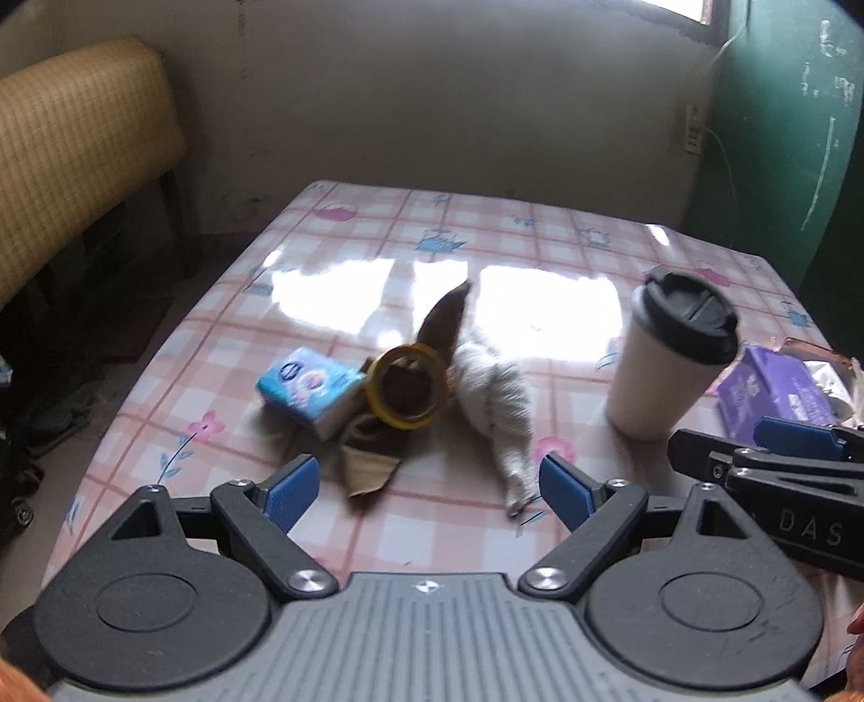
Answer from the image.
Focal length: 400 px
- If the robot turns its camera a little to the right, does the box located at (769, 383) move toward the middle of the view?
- yes
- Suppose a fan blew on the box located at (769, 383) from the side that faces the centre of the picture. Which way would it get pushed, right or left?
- right
